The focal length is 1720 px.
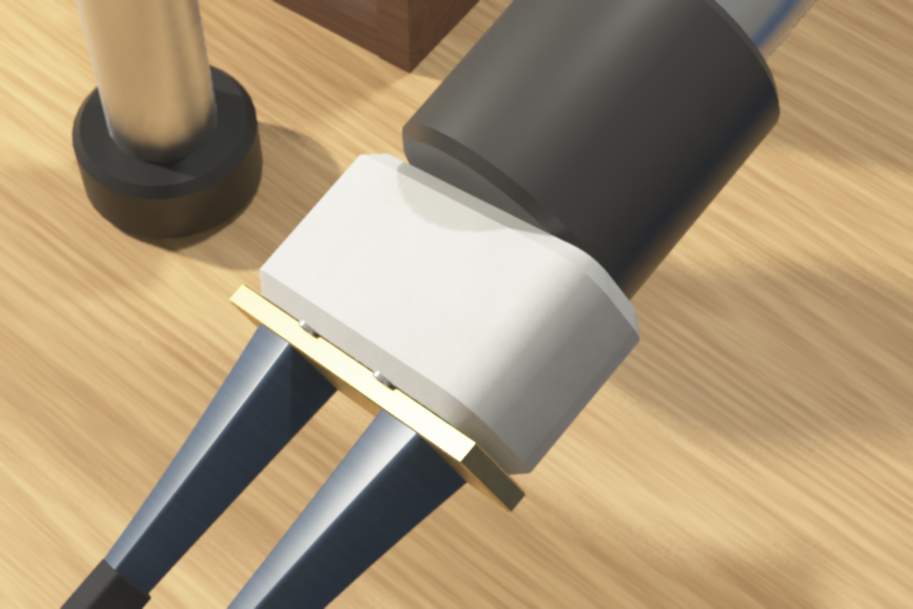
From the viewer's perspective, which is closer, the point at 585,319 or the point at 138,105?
the point at 585,319

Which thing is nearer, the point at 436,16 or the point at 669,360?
the point at 669,360

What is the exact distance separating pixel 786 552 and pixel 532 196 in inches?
12.26

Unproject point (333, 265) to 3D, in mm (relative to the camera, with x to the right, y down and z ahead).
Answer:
(-30, -10, 424)

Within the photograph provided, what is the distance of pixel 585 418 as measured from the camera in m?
0.692

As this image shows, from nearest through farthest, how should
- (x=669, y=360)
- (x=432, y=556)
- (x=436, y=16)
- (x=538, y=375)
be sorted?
(x=538, y=375) < (x=432, y=556) < (x=669, y=360) < (x=436, y=16)

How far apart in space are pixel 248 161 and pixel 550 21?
346mm

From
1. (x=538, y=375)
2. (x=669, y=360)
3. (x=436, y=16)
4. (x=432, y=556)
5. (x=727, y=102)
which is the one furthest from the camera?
(x=436, y=16)

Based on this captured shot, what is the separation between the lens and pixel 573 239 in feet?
1.296

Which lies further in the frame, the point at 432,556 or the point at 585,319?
the point at 432,556

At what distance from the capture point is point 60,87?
793 millimetres

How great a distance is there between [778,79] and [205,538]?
1.120 feet

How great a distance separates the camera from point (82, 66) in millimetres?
800

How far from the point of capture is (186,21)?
669 millimetres

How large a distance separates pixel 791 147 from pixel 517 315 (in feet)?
1.386

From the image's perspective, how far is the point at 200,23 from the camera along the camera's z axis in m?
0.685

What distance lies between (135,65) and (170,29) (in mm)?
21

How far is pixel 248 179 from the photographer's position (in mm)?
741

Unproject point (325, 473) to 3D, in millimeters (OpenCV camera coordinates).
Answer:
(-52, 67, 677)

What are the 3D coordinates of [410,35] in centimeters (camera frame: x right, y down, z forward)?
(-2.1, -12.2, 77.8)

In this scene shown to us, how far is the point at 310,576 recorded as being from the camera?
38.7cm

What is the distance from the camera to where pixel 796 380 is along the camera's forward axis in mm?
702
